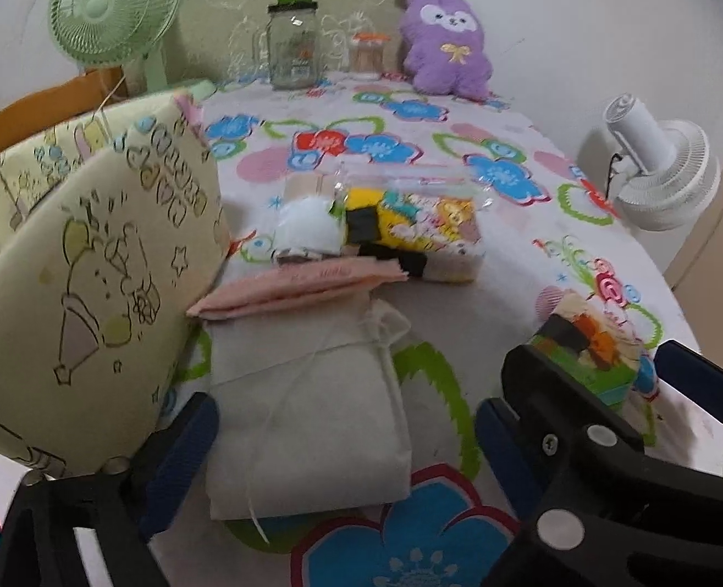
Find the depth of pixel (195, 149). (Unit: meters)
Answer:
Roughly 0.128 m
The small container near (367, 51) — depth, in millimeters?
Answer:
Roughly 433 mm
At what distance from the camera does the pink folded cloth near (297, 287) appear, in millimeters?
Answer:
Roughly 137 mm
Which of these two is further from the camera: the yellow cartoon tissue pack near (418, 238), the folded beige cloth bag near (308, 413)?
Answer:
The yellow cartoon tissue pack
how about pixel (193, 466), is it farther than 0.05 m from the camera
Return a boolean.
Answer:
True
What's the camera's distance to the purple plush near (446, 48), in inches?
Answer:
Roughly 15.3 in
